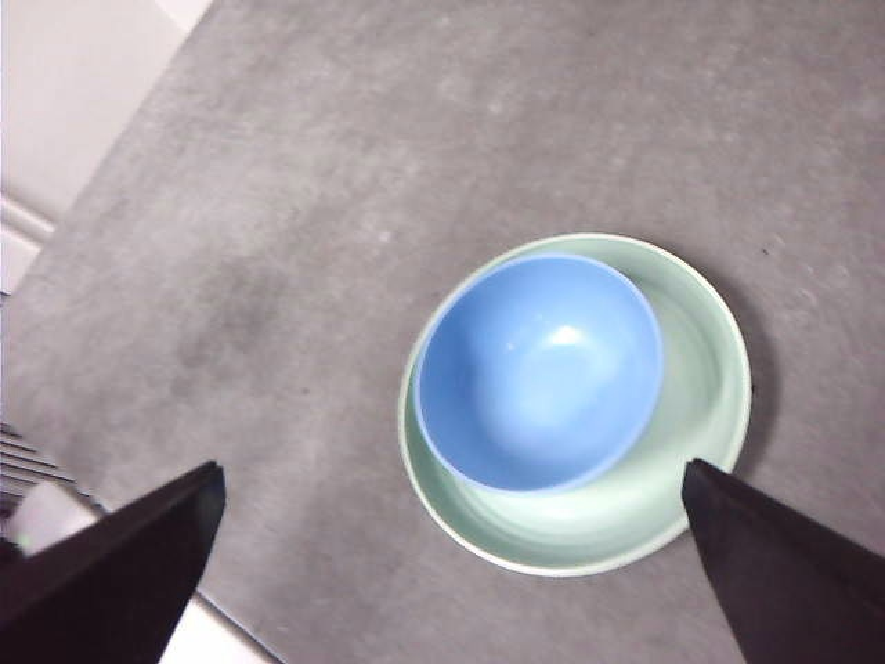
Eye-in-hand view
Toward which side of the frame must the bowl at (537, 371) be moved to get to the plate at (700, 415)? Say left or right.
Right
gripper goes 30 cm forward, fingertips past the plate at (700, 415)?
Yes
